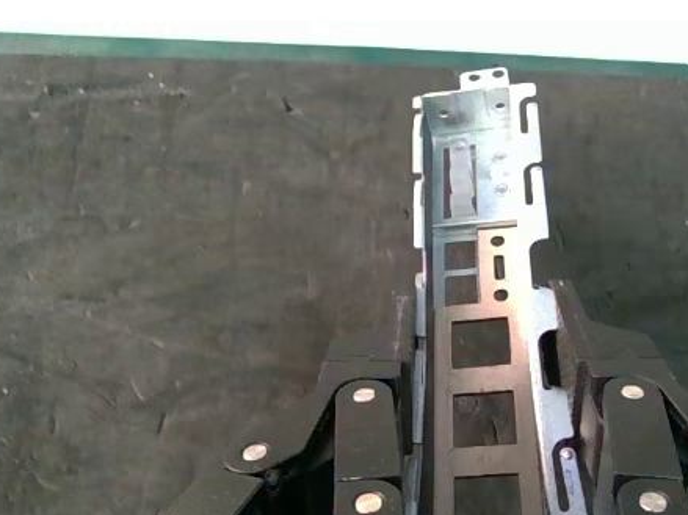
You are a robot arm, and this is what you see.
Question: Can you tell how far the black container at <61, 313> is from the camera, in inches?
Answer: Roughly 8.0 inches

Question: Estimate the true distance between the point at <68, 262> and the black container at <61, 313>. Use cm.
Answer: Roughly 1.7 centimetres

